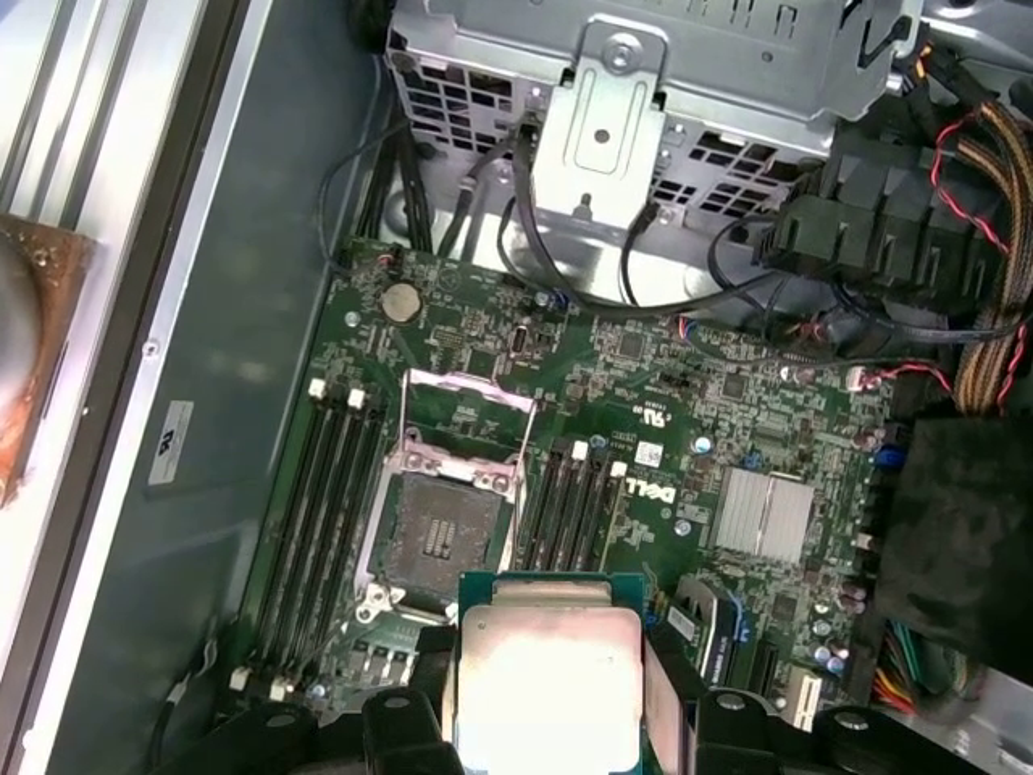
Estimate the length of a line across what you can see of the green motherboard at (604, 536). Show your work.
Physical span ~ 30.2 cm
Edge pixels: (283, 454), (849, 599)
Span in the image = sqrt((849 - 283)**2 + (599 - 454)**2) = 584 px
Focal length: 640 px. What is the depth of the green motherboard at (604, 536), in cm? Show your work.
Depth = focal length * physical span / span in the image = 640 * 30.2 / 584 = 33.1 cm
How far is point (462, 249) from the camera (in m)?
0.36
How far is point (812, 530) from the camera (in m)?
0.33
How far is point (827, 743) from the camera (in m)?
0.10
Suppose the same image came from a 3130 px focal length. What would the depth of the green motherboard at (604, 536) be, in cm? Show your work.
Depth = focal length * physical span / span in the image = 3130 * 30.2 / 584 = 161.9 cm
